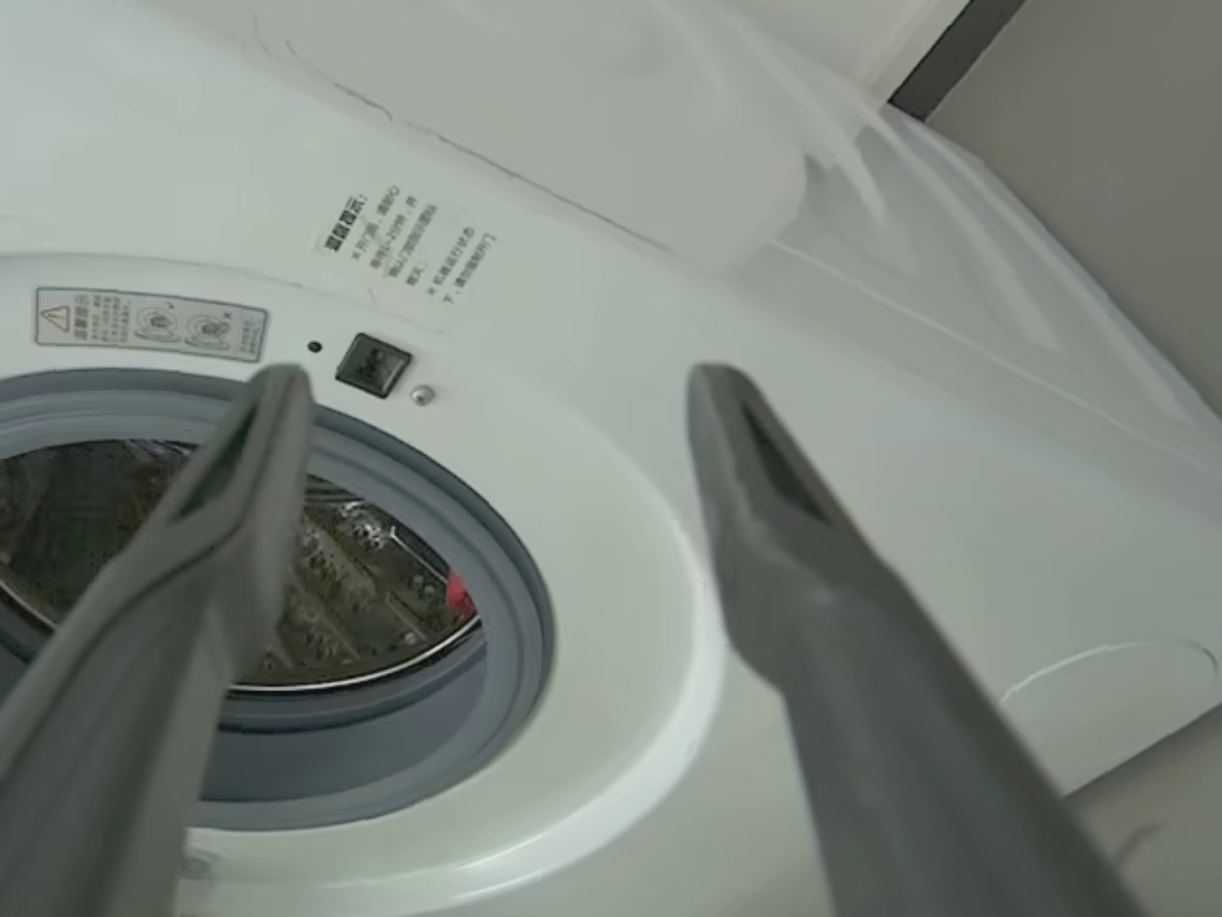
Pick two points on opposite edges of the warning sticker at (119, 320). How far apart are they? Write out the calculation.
Actual span ~ 8.3 cm
Endpoints: (33, 313), (266, 333)
Span in the image = sqrt((266 - 33)**2 + (333 - 313)**2) = 234 px
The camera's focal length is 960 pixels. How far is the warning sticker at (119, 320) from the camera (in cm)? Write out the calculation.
Distance from the camera = focal length * actual span / span in the image = 960 * 8.3 / 234 = 34.1 cm
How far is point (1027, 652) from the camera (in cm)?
43.0
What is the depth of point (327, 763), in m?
0.566
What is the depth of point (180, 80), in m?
0.268
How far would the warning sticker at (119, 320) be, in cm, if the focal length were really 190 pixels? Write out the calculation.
Distance from the camera = focal length * actual span / span in the image = 190 * 8.3 / 234 = 6.7 cm
